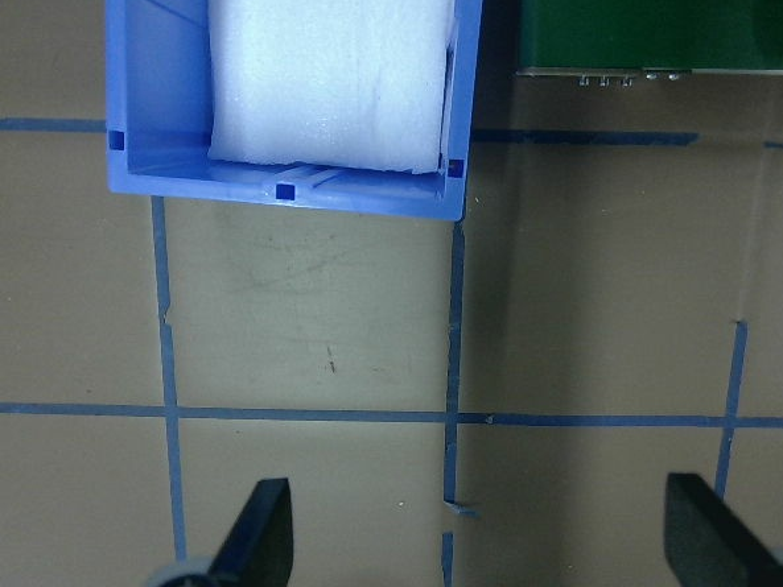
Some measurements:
Operator: Relative to the gripper, where exactly is the foam near column 330, row 42: left/right, above/below, ahead/behind?
A. right: 0.081m; down: 0.187m; forward: 0.289m
B. right: 0.081m; up: 0.187m; forward: 0.289m
C. left: 0.081m; up: 0.187m; forward: 0.289m
D. left: 0.081m; down: 0.187m; forward: 0.289m
Robot: C
